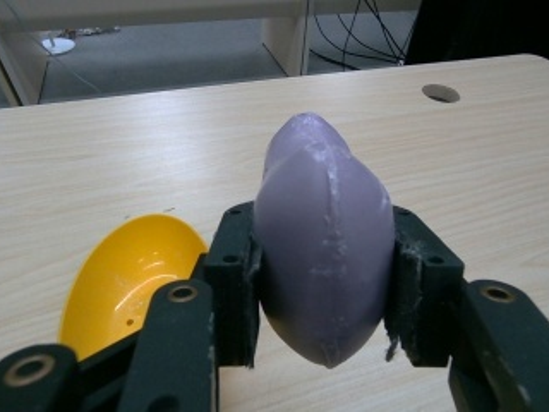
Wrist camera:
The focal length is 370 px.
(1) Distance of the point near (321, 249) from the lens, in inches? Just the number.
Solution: 2.9
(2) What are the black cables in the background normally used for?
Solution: They normally carry power or data to electronic devices.
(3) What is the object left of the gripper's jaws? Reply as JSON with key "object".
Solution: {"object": "yellow bowl"}
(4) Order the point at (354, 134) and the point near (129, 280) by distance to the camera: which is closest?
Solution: point near (129, 280)
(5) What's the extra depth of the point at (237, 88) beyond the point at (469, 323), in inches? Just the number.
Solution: 16.3
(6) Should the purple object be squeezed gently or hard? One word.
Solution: Gently
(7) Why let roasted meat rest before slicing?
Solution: Resting helps the meat keep its juices when it is cut.
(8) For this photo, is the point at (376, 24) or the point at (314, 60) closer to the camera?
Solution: point at (314, 60)
